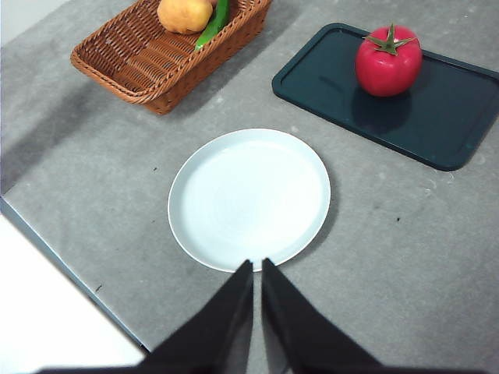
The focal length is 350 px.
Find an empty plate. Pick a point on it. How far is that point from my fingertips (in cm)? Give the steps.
Where the fingertips would meet: pixel (258, 270), depth ≈ 12.3 cm
Empty plate: pixel (249, 199), depth ≈ 40.7 cm
Ahead = object depth - fingertip depth = 40.7 - 12.3 = 28.4 cm
Right of the fingertips ≈ -0.9 cm
Down from the fingertips ≈ -1.4 cm
Straight-line distance = √(ahead² + right² + down²) = √(28.4² + (-0.9)² + (-1.4)²) = 28.4 cm
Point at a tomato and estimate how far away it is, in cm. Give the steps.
Position in the image: (388, 61)
Edge pixels: (382, 26), (394, 95)
Apparent size = √((394 - 382)² + (95 - 26)²) = 70 px
Real size ≈ 8.2 cm
Distance from the camera = focal length × real size / apparent size = 350 × 8.2 / 70 = 41.0 cm
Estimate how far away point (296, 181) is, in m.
0.407
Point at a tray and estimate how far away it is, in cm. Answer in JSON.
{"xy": [460, 117], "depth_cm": 41.1}
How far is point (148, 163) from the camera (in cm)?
47.1
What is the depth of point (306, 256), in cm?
36.4
